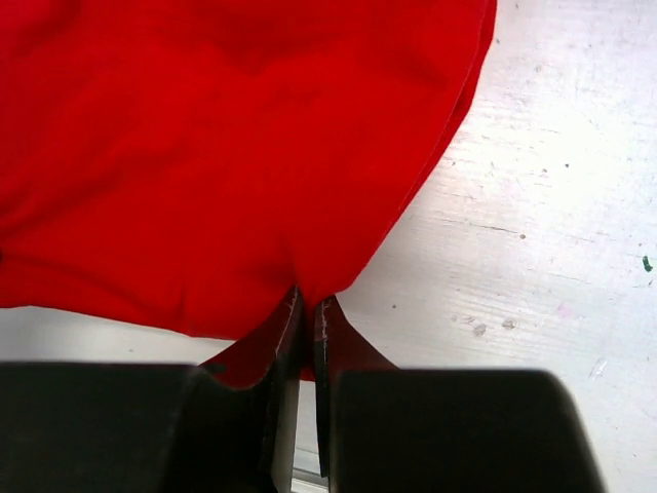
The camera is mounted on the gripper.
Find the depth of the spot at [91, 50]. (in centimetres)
20.9 centimetres.
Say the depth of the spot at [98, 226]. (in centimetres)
21.5 centimetres.
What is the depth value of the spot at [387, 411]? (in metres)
0.032 metres.
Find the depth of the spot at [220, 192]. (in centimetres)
20.9 centimetres.
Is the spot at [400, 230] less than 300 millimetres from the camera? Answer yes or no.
Yes.
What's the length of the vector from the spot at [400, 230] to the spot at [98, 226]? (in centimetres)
16.3 centimetres.
